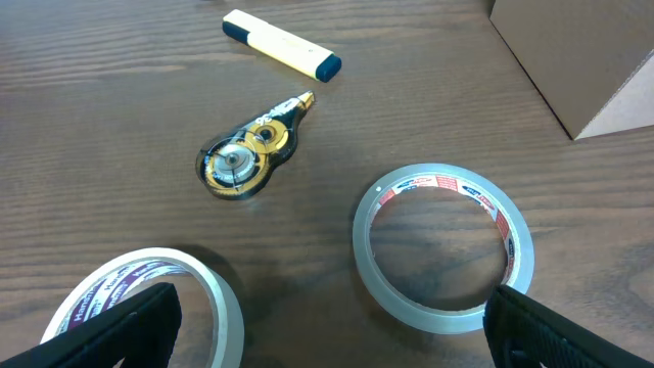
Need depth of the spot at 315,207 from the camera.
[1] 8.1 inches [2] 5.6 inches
1
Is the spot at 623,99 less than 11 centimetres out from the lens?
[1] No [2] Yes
1
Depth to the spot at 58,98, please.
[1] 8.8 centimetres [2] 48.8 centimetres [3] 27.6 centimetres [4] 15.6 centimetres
3
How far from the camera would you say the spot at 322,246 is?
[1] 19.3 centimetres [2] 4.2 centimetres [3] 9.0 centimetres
1
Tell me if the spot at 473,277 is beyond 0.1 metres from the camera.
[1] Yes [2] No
1
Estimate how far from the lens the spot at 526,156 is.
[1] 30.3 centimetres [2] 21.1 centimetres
2
